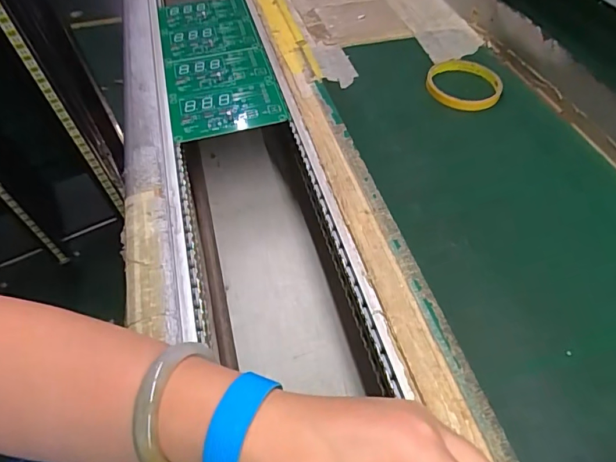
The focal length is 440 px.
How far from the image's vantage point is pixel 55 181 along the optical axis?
1.133 m

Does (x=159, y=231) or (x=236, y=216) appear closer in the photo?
(x=159, y=231)

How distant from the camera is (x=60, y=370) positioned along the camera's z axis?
0.800 ft

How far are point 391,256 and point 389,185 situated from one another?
74 mm

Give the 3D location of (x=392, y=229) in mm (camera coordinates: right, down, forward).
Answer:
(71, -2, 360)

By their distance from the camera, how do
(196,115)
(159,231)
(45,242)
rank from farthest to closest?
(45,242) → (196,115) → (159,231)

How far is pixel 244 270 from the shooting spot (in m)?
0.487

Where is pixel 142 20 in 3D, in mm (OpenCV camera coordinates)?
(-234, -300, 617)

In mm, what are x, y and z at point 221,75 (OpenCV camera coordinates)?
(-106, -193, 535)

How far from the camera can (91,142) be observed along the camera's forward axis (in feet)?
2.787

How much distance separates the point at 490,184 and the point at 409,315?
0.171 metres

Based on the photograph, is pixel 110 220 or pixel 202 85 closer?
pixel 202 85

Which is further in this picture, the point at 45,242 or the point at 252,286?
the point at 45,242

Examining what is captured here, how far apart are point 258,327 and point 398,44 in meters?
0.395

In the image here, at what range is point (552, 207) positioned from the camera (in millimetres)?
379

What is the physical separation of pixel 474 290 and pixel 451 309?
2.6cm

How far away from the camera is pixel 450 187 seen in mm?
391

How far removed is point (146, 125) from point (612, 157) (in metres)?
0.469

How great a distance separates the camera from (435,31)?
1.857 ft

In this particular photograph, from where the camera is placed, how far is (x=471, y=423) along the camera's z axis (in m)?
0.270

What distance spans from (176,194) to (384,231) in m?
0.193

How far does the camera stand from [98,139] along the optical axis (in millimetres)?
843

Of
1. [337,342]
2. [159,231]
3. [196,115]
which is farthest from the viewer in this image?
[196,115]
